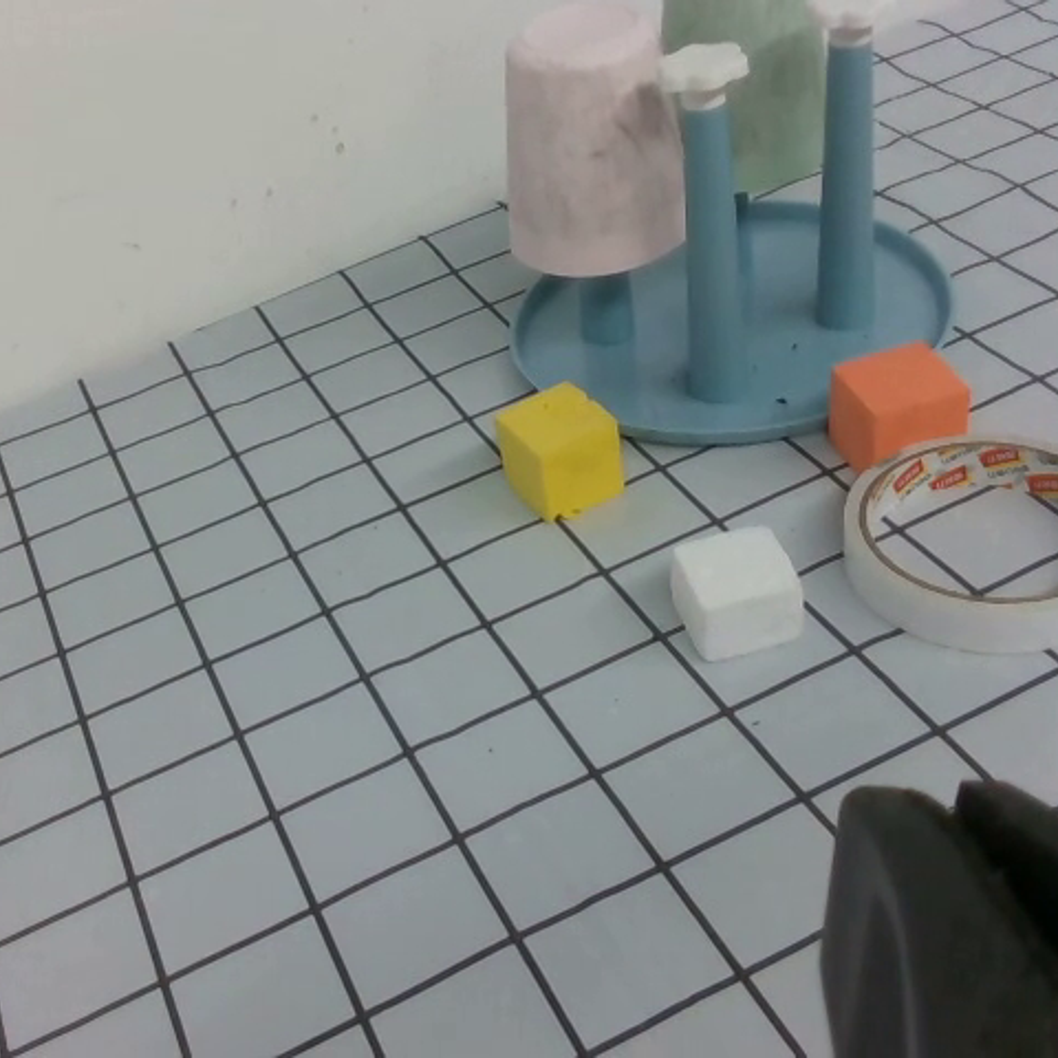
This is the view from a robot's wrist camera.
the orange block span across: 4.8 centimeters
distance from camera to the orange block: 48.0 centimeters
